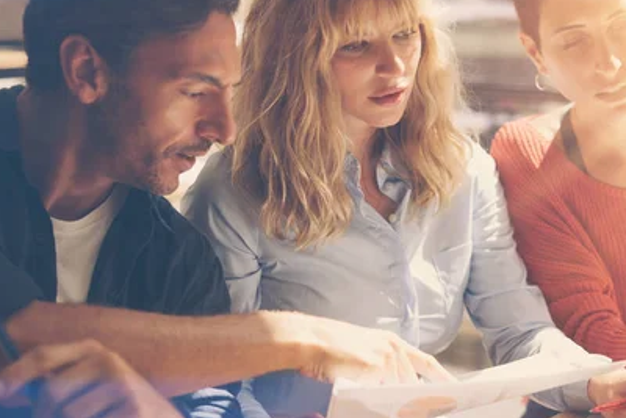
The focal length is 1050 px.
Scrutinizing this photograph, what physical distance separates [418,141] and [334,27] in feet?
0.80

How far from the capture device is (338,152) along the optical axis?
1.57 m

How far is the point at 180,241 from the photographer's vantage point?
1384 millimetres

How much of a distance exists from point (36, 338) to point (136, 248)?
0.24 m

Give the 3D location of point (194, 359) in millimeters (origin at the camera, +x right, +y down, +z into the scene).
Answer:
(-142, 181, 1274)

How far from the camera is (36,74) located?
1.27 meters

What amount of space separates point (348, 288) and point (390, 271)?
74mm

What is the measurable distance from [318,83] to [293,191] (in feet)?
0.54

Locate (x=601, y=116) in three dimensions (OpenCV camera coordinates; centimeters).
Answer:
(48, -15, 174)

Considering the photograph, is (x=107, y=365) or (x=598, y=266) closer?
(x=107, y=365)

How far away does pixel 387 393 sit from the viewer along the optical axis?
3.56 ft

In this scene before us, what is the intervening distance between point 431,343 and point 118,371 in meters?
0.66

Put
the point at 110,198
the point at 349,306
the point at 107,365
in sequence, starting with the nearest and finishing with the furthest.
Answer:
1. the point at 107,365
2. the point at 110,198
3. the point at 349,306

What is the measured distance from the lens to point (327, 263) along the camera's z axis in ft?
5.22

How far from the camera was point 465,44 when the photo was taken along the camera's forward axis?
6.91 feet

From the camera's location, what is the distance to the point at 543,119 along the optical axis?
178 centimetres

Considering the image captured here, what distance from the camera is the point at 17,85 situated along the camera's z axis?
4.23ft

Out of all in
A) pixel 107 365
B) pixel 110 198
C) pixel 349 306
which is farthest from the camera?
pixel 349 306

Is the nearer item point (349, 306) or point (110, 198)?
point (110, 198)

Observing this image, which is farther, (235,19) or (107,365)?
(235,19)

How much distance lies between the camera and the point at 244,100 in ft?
5.08

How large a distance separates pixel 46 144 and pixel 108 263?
0.17 meters

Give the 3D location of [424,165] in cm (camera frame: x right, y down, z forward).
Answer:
(17, -7, 163)
